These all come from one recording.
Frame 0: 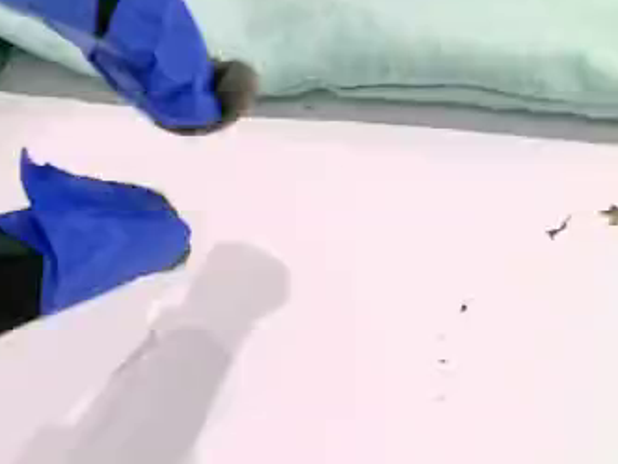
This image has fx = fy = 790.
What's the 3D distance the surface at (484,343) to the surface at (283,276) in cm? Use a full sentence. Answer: distance from the surface at (484,343) to the surface at (283,276) is roughly 4.2cm
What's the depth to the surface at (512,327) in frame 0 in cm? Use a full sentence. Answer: The surface at (512,327) in frame 0 is at a depth of 13.7cm.
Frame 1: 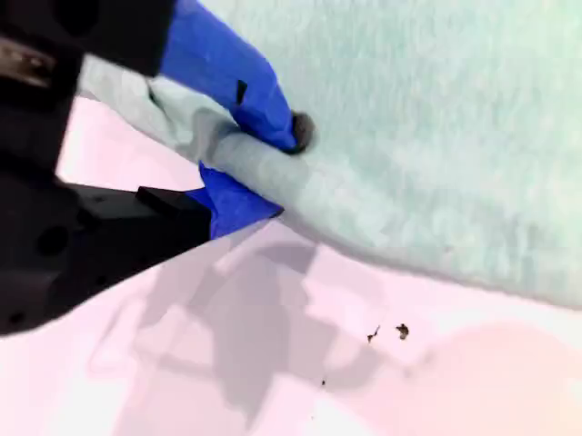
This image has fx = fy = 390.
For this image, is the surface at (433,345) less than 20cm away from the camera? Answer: yep
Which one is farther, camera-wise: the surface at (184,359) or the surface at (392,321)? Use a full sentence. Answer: Between the surface at (184,359) and the surface at (392,321), the object deeper in the scene is the surface at (184,359).
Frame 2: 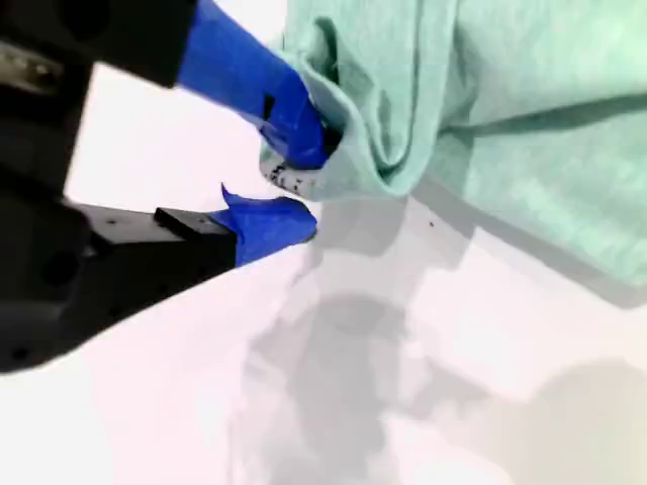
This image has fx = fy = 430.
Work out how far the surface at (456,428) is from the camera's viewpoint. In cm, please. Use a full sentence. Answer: The distance from the camera to the surface at (456,428) is 12.5cm.
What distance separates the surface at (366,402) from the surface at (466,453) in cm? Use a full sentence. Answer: The real-world distance between the surface at (366,402) and the surface at (466,453) is approximately 3.7cm.
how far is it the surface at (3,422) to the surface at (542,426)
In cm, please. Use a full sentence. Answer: Taking depth into account, the surface at (3,422) and the surface at (542,426) are 29.8cm apart.
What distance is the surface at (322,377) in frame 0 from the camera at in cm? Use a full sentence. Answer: The distance from the camera to the surface at (322,377) in frame 0 is 14.1cm.
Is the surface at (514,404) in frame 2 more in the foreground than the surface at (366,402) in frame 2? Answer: yep
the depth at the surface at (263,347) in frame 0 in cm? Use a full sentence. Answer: The surface at (263,347) in frame 0 is at a depth of 14.8cm.
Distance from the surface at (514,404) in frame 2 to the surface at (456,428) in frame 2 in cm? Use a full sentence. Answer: The vector from the surface at (456,428) in frame 2 to the surface at (514,404) in frame 2 has a length of 2.0cm.
